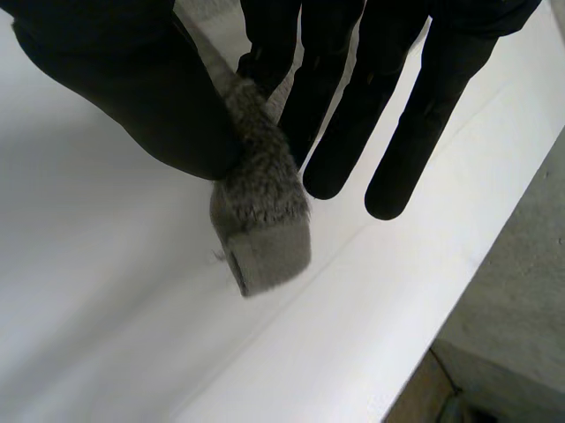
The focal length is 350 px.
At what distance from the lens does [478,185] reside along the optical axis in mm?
374

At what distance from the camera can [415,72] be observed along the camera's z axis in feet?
1.08

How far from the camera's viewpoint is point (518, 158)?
0.43 meters

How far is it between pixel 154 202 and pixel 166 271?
0.132 feet

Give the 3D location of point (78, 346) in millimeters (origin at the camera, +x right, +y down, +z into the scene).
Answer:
(-102, 70, 174)

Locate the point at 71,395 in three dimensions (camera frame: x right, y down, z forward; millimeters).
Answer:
(-104, 93, 171)

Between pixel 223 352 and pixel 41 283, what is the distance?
10.6cm

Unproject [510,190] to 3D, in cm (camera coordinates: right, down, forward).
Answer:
(27.5, -2.1, 41.1)

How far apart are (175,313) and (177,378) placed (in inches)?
1.44

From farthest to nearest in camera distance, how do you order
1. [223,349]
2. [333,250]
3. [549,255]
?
[549,255]
[333,250]
[223,349]

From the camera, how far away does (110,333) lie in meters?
0.18

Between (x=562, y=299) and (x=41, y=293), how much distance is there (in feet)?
3.48

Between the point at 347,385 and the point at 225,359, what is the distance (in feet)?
0.34

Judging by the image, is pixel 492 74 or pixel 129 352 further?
pixel 492 74

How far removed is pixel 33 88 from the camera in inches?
6.72

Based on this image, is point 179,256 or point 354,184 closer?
point 179,256

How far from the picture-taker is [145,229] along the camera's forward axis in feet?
0.64

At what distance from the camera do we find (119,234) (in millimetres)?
187

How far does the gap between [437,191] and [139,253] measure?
271mm

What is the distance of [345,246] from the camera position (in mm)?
266

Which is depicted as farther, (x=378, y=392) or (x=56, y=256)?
(x=378, y=392)

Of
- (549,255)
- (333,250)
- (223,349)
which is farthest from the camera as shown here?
(549,255)

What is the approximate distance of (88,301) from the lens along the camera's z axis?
0.584 ft
